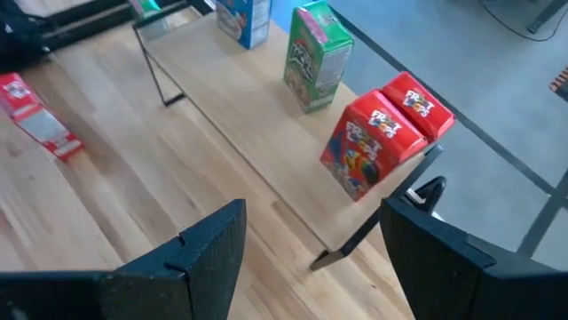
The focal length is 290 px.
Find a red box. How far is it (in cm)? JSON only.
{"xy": [375, 140], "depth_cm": 27.1}
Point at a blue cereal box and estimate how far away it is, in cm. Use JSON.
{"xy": [243, 14], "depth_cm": 40.1}
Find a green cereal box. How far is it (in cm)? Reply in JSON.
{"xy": [320, 44], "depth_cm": 30.8}
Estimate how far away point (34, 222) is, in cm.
43.2
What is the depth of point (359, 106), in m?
0.28
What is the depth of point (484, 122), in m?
1.85
